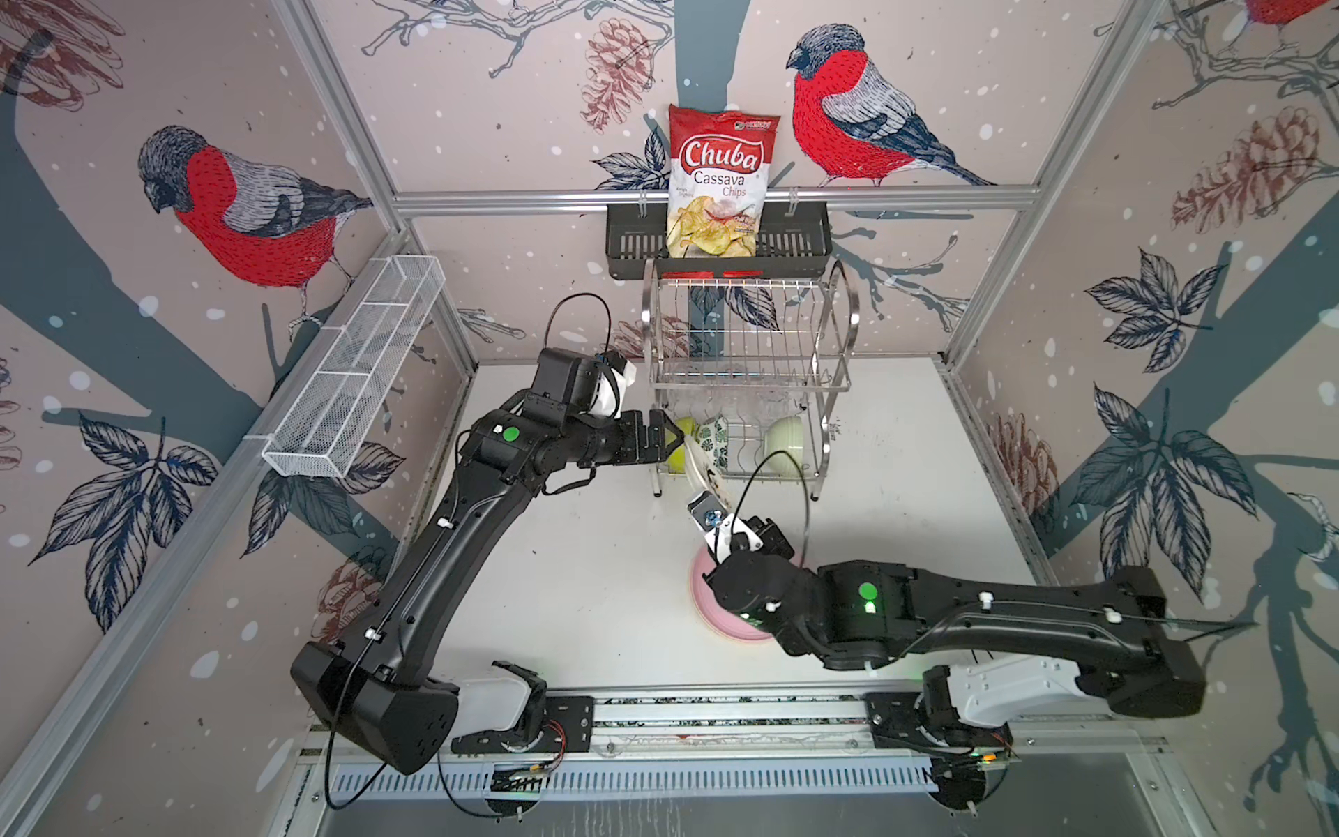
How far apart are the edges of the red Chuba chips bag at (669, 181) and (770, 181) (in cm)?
17.2
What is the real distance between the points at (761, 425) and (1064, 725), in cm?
65.8
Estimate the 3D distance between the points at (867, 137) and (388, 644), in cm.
99.7
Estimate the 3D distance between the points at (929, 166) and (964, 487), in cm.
61.9
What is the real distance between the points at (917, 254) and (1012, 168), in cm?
21.4
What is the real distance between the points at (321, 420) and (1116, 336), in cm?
119.6
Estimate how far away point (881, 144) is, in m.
0.909
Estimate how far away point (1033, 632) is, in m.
0.420
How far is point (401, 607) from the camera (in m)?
0.406
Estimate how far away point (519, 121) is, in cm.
88.2
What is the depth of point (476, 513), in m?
0.446
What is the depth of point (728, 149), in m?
0.836
